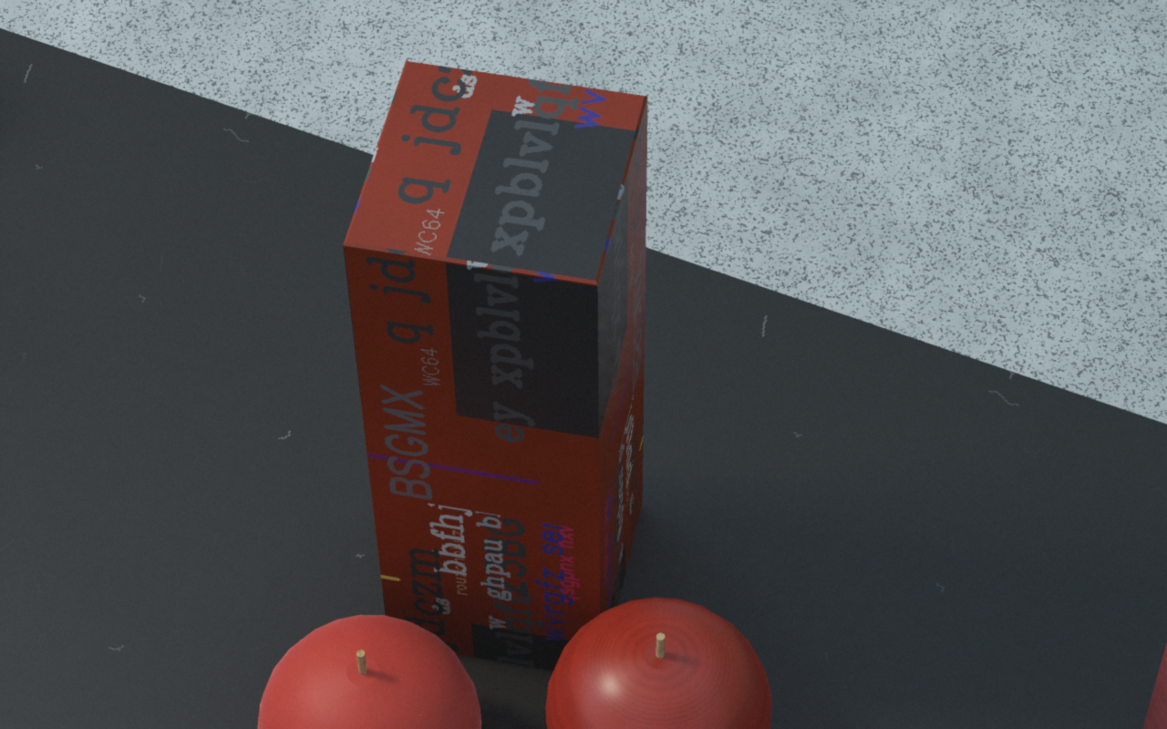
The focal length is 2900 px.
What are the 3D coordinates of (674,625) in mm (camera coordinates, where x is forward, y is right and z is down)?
(872, 27, 79)

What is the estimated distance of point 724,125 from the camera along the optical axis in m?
1.948

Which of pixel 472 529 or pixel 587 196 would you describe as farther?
pixel 472 529

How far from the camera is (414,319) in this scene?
2.635ft

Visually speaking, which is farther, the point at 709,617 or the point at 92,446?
the point at 92,446

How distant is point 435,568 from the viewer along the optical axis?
901 mm

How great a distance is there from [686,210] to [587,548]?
41.00 inches

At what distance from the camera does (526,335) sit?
0.799 metres

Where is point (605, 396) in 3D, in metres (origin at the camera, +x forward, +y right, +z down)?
(0.830, 0.006, 0.009)

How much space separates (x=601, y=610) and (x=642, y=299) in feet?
0.329

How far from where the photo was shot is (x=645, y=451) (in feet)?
3.244

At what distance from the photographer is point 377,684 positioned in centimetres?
86.0

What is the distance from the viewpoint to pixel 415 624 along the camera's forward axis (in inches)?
35.11

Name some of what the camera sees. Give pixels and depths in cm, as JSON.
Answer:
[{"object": "box", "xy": [502, 354], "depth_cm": 80.8}]

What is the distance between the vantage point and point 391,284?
0.793 m

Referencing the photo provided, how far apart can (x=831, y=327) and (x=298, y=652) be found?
0.248m

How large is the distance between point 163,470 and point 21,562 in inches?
2.27

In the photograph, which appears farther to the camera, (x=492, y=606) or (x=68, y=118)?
(x=68, y=118)
